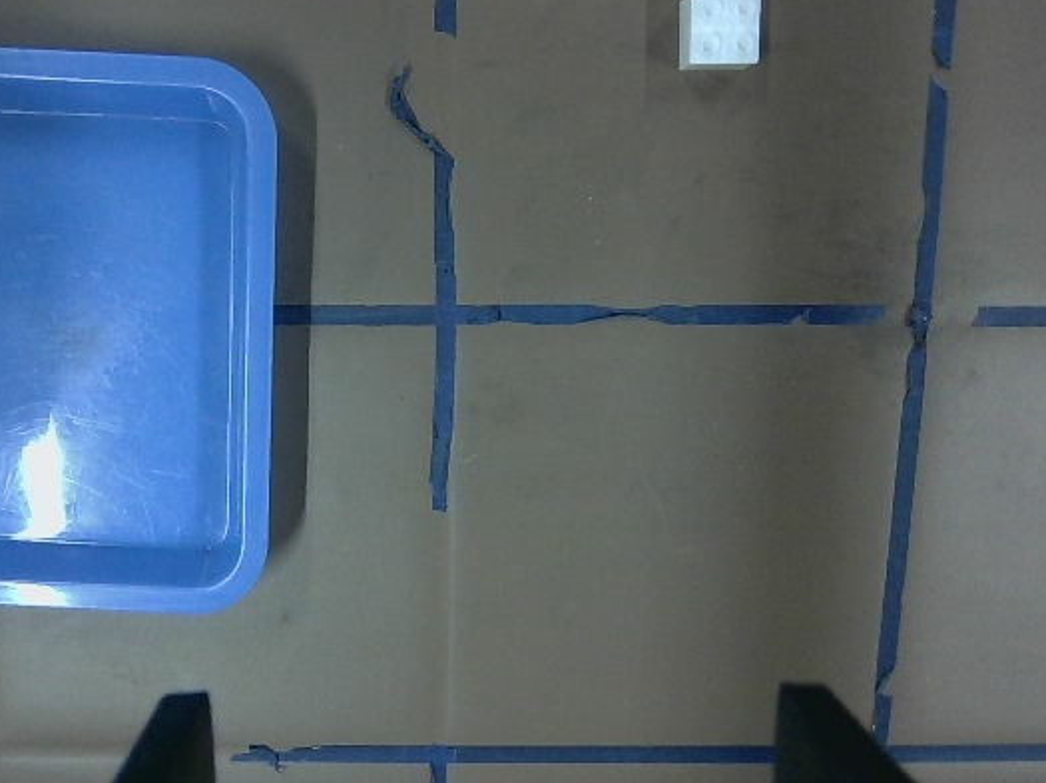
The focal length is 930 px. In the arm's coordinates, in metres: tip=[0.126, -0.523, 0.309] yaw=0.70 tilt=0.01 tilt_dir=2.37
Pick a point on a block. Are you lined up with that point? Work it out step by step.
Block: pixel (720, 24)
Spot straight below the gripper: (446, 425)
Gap right in the image ~ 0.127 m
Gap up in the image ~ 0.187 m
Image right, in the arm's axes = (cos(yaw), sin(yaw)) = (cos(0.70), sin(0.70)) = (0.765, 0.644)
Image up, in the arm's axes = (-sin(yaw), cos(yaw)) = (-0.644, 0.765)
Move = gap right * image right + gap up * image up = 0.127 * (0.765, 0.644) + 0.187 * (-0.644, 0.765) = (-0.023, 0.225) m
Goal = tip + move = (0.126, -0.523) + (-0.023, 0.225) = (0.103, -0.298) m
Length of the move = sqrt((-0.023)**2 + 0.225**2) = 0.226 m
Lined up (within 0.02 m)? 0.226 >= 0.02, so no
